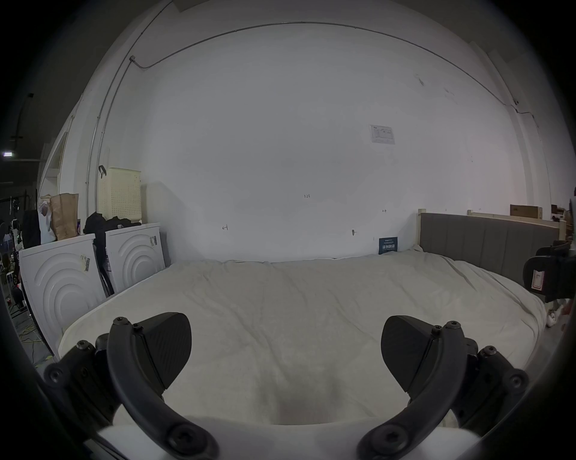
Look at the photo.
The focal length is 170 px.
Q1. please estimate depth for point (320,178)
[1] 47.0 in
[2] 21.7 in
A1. 1

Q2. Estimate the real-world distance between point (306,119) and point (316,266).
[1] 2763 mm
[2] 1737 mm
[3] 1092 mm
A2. 3

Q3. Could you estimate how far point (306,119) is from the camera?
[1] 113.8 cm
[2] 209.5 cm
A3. 1

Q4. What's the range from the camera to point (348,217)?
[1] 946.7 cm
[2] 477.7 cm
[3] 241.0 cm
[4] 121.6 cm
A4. 4

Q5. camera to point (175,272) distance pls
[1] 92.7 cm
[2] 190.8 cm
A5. 1

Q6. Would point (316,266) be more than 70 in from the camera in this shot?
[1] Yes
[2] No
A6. 2

